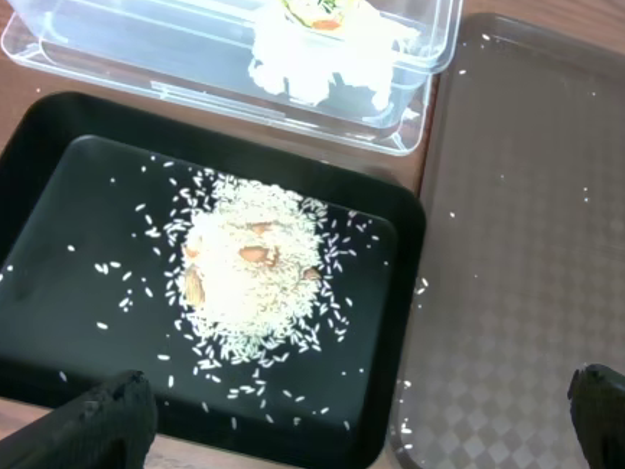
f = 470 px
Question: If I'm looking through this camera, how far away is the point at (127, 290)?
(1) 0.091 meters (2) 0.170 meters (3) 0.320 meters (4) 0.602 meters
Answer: 3

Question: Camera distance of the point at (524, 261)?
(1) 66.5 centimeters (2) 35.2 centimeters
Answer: 2

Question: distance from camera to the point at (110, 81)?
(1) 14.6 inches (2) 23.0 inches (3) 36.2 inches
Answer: 1

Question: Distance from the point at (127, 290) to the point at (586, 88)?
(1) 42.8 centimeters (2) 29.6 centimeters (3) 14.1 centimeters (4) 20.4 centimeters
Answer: 1

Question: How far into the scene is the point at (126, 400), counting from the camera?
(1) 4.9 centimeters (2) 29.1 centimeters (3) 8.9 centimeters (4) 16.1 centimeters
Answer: 3

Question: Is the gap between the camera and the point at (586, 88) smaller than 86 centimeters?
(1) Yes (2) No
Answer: 1

